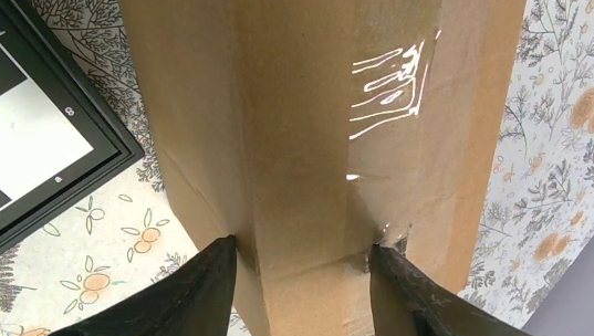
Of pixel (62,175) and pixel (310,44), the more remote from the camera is pixel (62,175).
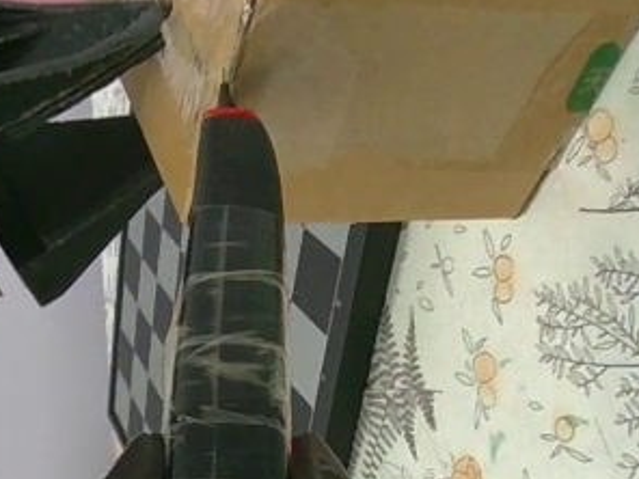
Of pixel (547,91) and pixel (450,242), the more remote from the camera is pixel (450,242).
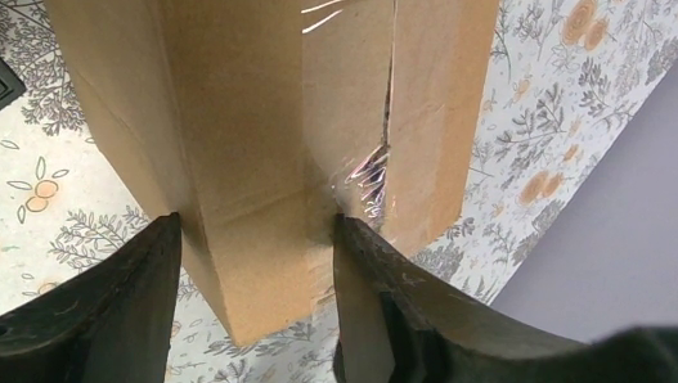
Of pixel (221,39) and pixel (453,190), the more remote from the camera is pixel (453,190).
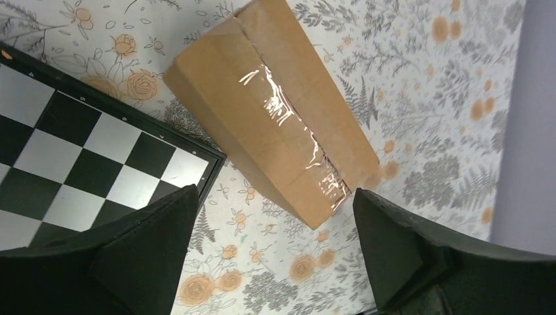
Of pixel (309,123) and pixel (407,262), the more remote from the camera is pixel (309,123).
